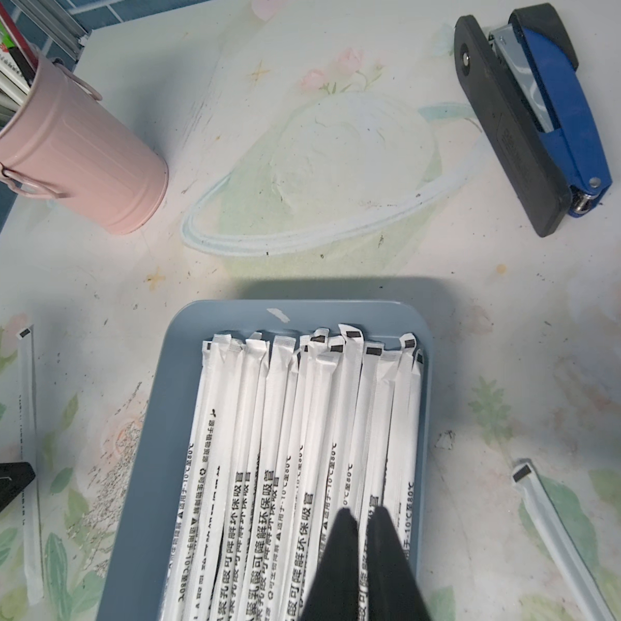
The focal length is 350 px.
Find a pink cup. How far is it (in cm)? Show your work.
Location: (63, 149)
Opposite edges: (42, 198), (114, 117)
Apparent size = sqrt((114 - 42)^2 + (198 - 117)^2) = 108 px
Actual size ≈ 8.8 cm
Depth = focal length * actual size / apparent size = 350 * 8.8 / 108 = 28.5 cm
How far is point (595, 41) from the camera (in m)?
0.247
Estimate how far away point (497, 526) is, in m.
0.190
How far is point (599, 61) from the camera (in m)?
0.242
